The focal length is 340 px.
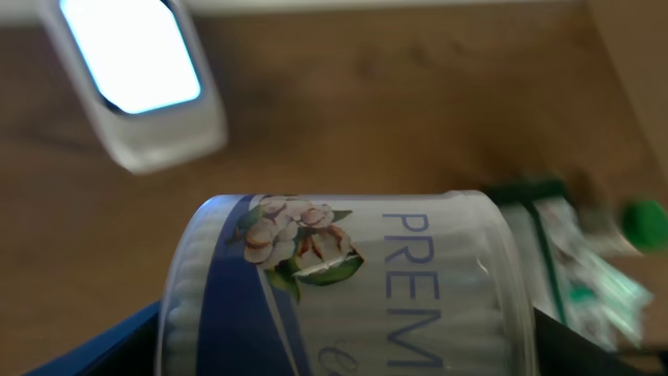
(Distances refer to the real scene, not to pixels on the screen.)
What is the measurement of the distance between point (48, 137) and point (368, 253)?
32.3 centimetres

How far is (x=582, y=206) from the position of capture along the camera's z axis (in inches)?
20.33

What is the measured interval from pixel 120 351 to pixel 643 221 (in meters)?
0.566

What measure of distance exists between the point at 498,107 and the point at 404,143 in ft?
0.604

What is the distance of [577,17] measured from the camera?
63.2 cm

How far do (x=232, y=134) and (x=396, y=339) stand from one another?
304mm

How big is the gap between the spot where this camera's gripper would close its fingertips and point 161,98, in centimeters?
23.2

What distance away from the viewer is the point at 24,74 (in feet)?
0.927

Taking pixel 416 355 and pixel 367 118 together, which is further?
pixel 367 118

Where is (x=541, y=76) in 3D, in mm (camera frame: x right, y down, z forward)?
(335, -183, 549)

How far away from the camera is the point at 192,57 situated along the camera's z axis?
0.867 ft

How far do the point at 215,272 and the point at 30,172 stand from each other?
293mm

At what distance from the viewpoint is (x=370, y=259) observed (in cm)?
8.0

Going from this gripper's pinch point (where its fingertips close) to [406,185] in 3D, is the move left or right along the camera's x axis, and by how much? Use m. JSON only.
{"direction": "right", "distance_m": 0.084}

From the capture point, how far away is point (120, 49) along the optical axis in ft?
0.797

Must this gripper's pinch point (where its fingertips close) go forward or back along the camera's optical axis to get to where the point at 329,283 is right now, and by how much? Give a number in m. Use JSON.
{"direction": "back", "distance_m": 0.019}

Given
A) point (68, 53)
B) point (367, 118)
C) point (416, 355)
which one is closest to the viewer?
point (416, 355)

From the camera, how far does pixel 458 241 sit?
0.082m

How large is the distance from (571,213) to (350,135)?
33.6 centimetres

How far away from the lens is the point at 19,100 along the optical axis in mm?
277

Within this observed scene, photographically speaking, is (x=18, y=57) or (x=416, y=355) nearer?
(x=416, y=355)

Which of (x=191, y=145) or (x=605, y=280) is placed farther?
(x=605, y=280)

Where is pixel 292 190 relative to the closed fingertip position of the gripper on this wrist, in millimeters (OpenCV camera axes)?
(-44, -32, 254)

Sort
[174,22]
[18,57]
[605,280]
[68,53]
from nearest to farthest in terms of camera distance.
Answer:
[68,53], [174,22], [18,57], [605,280]

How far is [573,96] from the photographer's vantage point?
570 millimetres

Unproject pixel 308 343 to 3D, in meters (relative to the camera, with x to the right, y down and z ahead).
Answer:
(-0.006, 0.033, 0.072)

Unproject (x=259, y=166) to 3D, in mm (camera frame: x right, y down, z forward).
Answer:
(-78, -22, 342)
